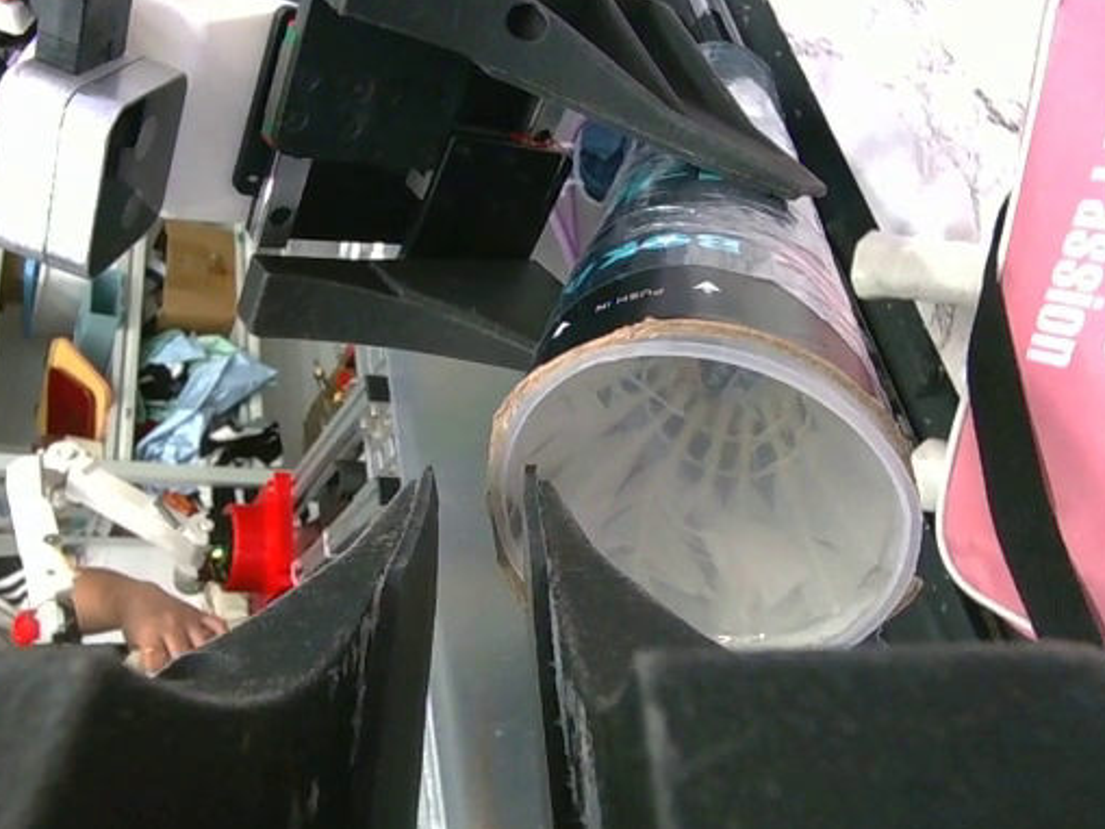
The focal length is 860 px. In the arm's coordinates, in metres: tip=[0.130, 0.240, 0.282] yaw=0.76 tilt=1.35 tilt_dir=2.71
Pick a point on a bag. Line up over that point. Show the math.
Bag: pixel (1071, 508)
Going straight down, the gripper lands at: (498, 491)
Error right in the image ≈ -0.009 m (measured parallel to the ground, though from here the point appears right of the landing spot)
Error up in the image ≈ 0.008 m
Image right, in the arm's axes = (cos(yaw), sin(yaw)) = (cos(0.76), sin(0.76)) = (0.725, 0.689)
Image up, in the arm's axes = (-sin(yaw), cos(yaw)) = (-0.689, 0.725)
Move = error right · image right + error up · image up = -0.009 · (0.725, 0.689) + 0.008 · (-0.689, 0.725) = (-0.012, 0.000) m
Target = tip + move = (0.130, 0.240) + (-0.012, 0.000) = (0.118, 0.240) m
Distance to move = √((-0.012)² + 0.000²) = 0.012 m
Lined up before the move (within 0.02 m)? 0.012 < 0.02, so yes
